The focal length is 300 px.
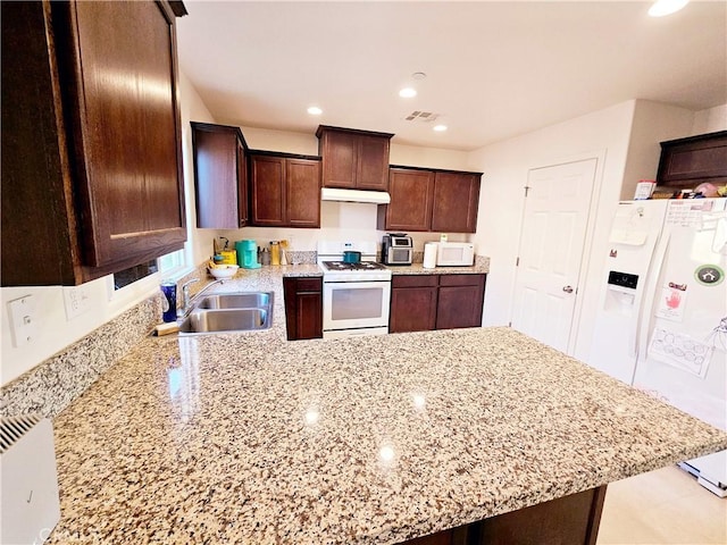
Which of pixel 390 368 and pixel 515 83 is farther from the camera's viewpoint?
pixel 515 83

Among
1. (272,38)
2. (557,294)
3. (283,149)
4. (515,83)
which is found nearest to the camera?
(272,38)

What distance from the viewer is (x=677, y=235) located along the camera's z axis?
1881 mm

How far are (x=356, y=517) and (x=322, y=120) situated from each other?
10.5 ft

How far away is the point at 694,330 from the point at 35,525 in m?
2.83

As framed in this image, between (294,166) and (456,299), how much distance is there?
2471 mm

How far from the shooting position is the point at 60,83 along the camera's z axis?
44 cm

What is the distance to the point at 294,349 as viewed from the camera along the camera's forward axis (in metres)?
1.24

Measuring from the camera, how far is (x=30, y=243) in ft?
1.55

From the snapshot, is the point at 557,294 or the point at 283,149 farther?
the point at 283,149

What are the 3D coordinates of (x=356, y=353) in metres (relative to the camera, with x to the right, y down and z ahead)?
(-0.03, 0.33, 1.21)

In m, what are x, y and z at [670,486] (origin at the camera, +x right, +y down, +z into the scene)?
(1.88, 1.31, 1.83)

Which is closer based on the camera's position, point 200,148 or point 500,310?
point 200,148

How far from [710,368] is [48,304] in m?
3.03

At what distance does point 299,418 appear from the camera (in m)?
0.80

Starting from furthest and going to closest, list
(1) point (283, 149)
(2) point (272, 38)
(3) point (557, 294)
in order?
1. (1) point (283, 149)
2. (3) point (557, 294)
3. (2) point (272, 38)

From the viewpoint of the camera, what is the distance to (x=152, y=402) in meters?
0.86

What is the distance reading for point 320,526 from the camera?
1.70ft

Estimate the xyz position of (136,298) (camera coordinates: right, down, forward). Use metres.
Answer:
(-1.02, 0.11, 1.34)

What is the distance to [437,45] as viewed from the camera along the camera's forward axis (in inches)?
66.1

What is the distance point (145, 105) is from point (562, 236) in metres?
3.18

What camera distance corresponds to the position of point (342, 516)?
536 mm

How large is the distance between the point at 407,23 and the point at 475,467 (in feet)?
6.16
